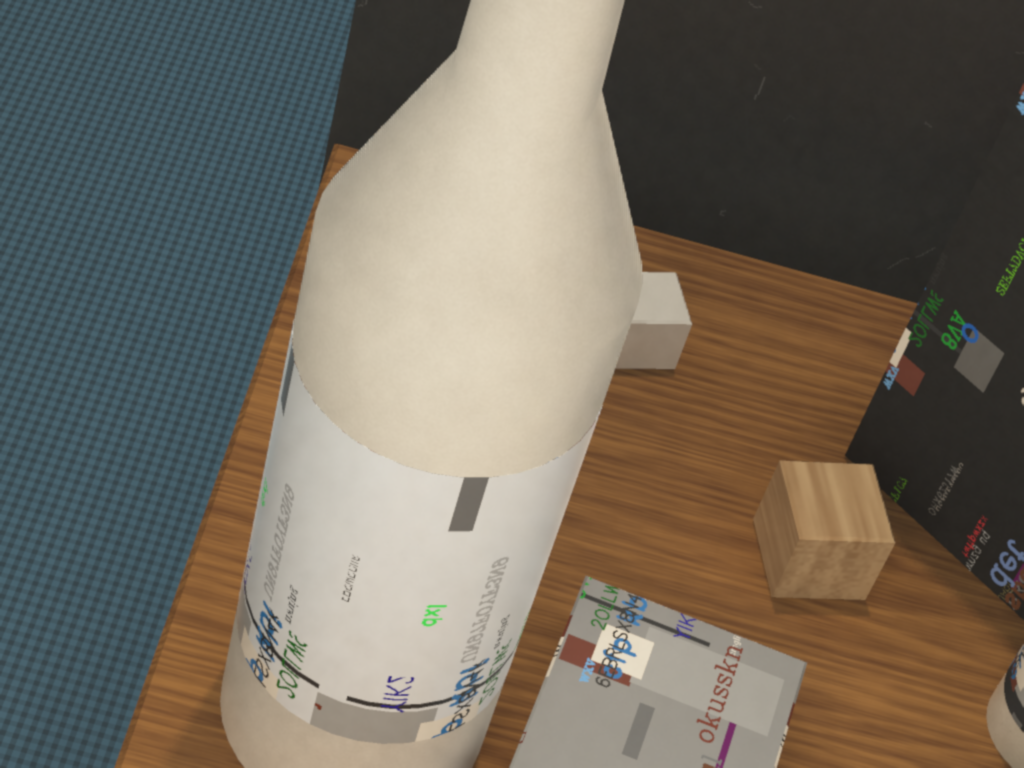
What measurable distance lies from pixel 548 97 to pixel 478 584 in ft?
0.46

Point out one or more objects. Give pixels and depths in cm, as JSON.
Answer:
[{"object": "cube", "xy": [823, 530], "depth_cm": 69.6}]

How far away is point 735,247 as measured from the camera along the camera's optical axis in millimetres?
921

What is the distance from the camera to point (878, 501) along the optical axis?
2.326 ft

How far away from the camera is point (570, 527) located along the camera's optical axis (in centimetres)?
71.7

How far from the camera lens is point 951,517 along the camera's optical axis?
28.95 inches

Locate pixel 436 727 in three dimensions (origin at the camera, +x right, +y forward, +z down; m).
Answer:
(-0.020, 0.603, 0.090)

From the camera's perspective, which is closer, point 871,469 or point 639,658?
point 639,658

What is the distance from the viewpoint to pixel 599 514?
723 mm

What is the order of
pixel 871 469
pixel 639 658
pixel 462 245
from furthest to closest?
pixel 871 469 → pixel 639 658 → pixel 462 245

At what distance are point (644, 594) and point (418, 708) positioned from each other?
13.2cm

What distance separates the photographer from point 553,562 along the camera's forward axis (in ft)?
2.32

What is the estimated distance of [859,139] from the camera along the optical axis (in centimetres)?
87.2

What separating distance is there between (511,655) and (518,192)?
6.72 inches

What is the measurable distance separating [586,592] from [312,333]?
0.594 feet

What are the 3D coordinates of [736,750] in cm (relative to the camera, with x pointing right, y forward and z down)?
(6.3, 64.5, 10.3)

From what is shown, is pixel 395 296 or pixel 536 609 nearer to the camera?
pixel 395 296

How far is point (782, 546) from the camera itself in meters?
0.71
